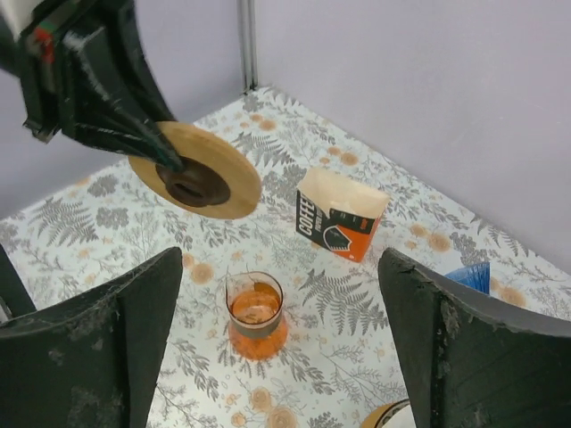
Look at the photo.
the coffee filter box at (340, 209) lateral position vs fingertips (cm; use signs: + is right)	+9
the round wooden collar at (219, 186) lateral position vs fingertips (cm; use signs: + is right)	-5
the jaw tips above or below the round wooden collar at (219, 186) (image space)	below
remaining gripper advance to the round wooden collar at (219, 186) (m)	0.12
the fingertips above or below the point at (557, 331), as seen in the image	above
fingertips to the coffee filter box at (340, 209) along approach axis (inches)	10
